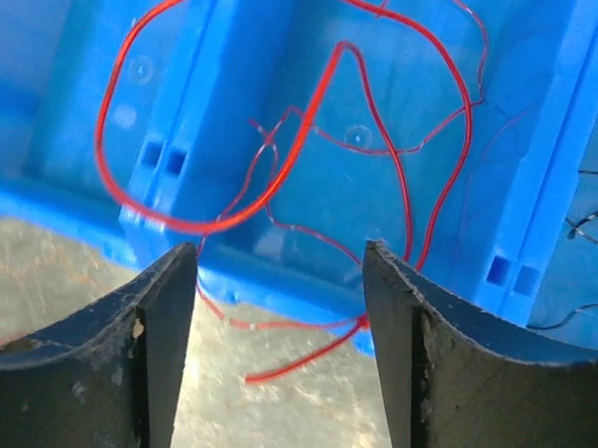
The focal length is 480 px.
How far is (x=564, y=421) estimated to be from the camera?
0.052 meters

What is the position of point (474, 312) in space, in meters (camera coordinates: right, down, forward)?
(0.034, 0.017, 0.093)

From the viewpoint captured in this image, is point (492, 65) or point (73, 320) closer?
point (73, 320)

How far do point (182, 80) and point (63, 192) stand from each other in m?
0.158

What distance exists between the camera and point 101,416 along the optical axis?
2.85 inches

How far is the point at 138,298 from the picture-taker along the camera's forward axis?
100 millimetres

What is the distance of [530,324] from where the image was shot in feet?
0.975

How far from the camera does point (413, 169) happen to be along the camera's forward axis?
299mm

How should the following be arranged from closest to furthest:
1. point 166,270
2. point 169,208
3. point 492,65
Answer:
point 166,270 → point 169,208 → point 492,65

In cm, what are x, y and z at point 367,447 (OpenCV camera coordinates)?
(4.4, 14.4, 31.5)

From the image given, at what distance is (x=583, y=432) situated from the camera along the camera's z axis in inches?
1.92

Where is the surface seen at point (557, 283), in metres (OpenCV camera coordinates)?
(0.157, 0.036, 0.295)

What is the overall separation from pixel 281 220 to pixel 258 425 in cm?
13.7

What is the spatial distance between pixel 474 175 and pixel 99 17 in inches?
10.31

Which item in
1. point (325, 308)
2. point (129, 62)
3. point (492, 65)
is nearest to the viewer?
point (325, 308)

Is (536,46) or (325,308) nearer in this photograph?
(536,46)

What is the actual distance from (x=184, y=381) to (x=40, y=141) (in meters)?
0.191

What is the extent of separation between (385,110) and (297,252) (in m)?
0.107

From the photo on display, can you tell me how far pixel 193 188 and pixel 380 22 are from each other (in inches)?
6.67

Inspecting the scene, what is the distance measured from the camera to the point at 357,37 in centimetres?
29.8

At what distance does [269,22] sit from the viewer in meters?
0.247

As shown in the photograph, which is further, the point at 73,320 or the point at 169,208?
the point at 169,208

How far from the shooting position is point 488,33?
0.289 metres
